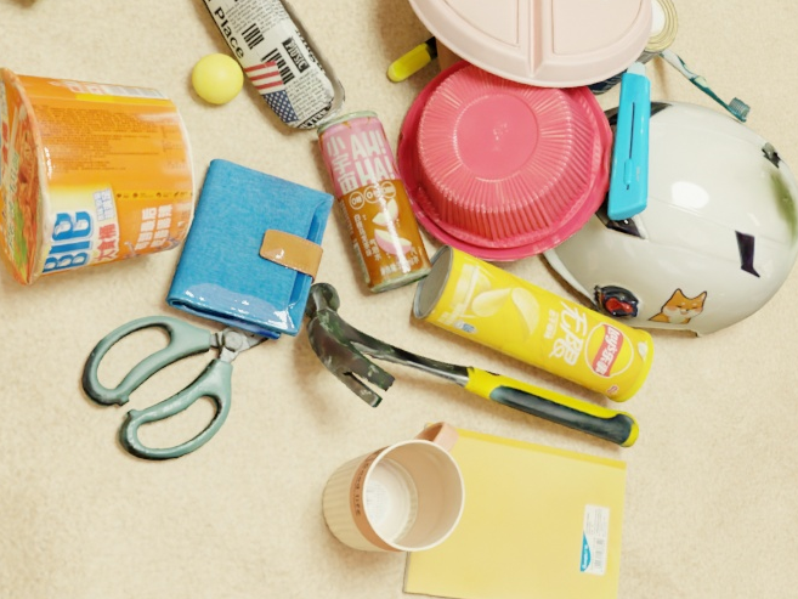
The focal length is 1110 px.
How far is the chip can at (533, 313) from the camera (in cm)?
99.4
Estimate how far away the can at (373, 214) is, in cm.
94.8
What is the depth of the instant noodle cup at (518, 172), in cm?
96.1
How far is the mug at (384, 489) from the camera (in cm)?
88.4
